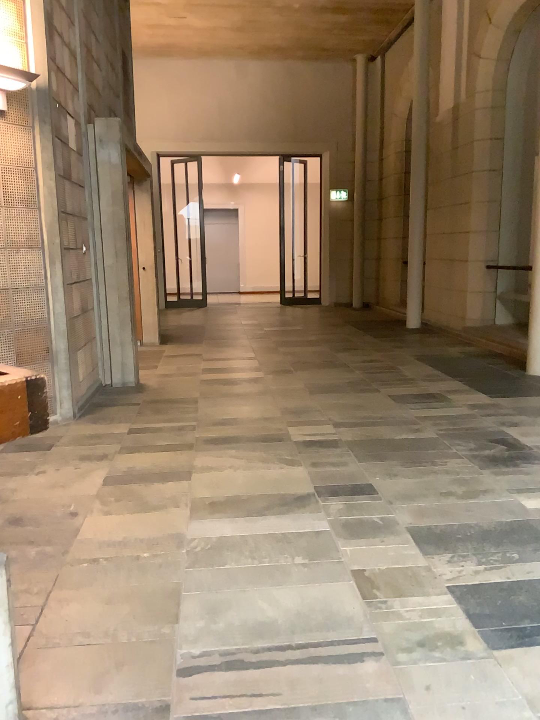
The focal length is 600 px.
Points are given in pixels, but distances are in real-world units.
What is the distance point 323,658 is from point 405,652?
238mm

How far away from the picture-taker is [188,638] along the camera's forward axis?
1.80 m

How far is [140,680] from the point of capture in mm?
1642

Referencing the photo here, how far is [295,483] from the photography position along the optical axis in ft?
9.82

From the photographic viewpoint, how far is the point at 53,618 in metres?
1.91

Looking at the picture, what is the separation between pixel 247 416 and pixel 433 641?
2527 millimetres

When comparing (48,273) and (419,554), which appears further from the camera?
(48,273)

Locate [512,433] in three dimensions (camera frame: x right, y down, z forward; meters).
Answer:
(1.51, 0.50, 3.71)

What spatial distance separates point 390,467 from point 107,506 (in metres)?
1.47

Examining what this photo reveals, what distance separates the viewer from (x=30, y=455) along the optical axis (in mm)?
3467

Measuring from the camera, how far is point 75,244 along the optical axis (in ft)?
14.7

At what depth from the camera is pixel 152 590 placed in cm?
207

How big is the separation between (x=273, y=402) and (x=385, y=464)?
144 cm

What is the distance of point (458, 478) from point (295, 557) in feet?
3.76

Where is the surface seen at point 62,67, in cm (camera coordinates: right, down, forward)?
(-144, -198, 417)

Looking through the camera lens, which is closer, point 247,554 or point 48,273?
point 247,554

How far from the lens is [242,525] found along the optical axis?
2541 mm

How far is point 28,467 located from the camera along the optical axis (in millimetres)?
3264

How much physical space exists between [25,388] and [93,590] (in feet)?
3.94

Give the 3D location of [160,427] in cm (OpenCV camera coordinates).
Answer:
(-72, 50, 397)

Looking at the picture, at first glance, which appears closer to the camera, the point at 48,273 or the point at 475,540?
the point at 475,540
